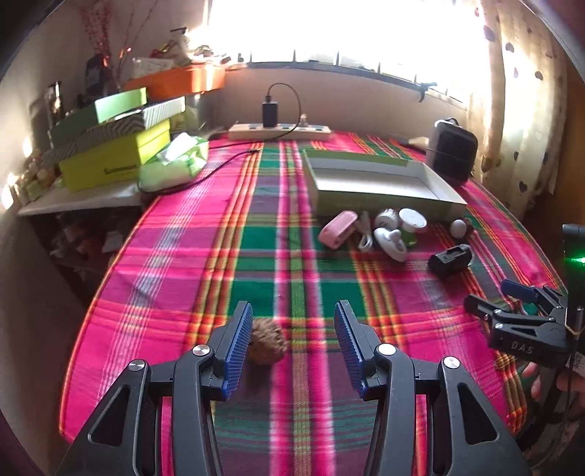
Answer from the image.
> how far apart pixel [211, 303] and pixel [304, 357]
Use centimeters. Leave out the unit.
8.7
> how far apart pixel [188, 147] and pixel [381, 233]
Use centimeters. Leave out the unit.
33.4
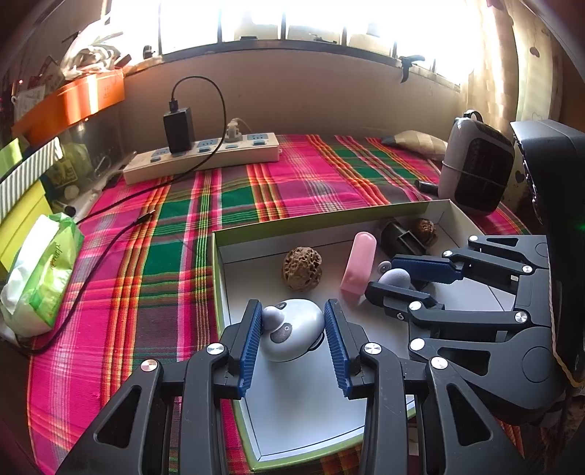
> how far apart pixel [424, 108] and pixel [470, 324]
Use centimeters. Leave out the unit.
63.4
> how far apart pixel [175, 95] and pixel [447, 121]
Use centimeters. Leave out the unit.
73.7
